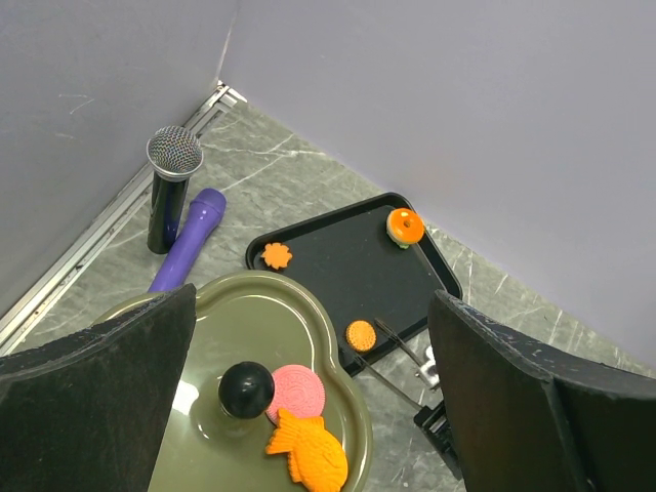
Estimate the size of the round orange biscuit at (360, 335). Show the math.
True size ≈ 4.6 cm
Endpoints: (354, 322), (368, 350)
Apparent size = √((368 - 354)² + (350 - 322)²) = 31 px
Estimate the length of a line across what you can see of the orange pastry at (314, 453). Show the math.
True size ≈ 5.3 cm
Endpoints: (271, 439), (348, 465)
Apparent size = √((348 - 271)² + (465 - 439)²) = 81 px
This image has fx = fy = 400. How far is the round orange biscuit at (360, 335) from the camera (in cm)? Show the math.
Distance from the camera = focal length × true size / apparent size = 400 × 4.6 / 31 = 59.4 cm
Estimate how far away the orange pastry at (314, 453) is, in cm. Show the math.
Distance from the camera = focal length × true size / apparent size = 400 × 5.3 / 81 = 26.2 cm
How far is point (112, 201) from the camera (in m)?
0.566
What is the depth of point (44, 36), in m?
0.302
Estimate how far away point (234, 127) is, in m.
0.691
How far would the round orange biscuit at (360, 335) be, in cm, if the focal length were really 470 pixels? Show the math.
Distance from the camera = focal length × true size / apparent size = 470 × 4.6 / 31 = 69.7 cm
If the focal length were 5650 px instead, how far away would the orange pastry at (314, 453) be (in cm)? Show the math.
Distance from the camera = focal length × true size / apparent size = 5650 × 5.3 / 81 = 369.7 cm
